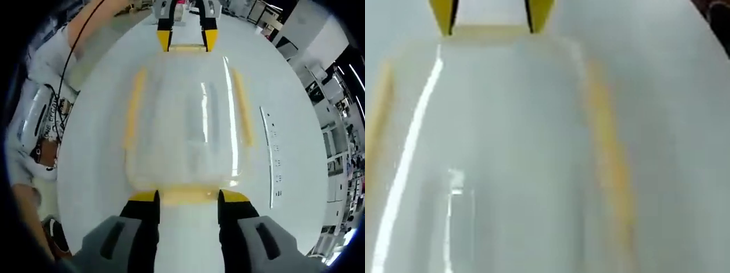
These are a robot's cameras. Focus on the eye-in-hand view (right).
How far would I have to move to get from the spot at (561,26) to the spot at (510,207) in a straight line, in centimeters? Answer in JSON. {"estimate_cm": 28.4}
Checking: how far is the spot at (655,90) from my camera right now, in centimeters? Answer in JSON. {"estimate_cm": 33.8}
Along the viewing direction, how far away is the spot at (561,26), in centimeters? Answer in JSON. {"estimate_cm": 39.5}
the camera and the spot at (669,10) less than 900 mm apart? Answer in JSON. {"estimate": true}
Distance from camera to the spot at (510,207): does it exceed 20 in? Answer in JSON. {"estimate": false}
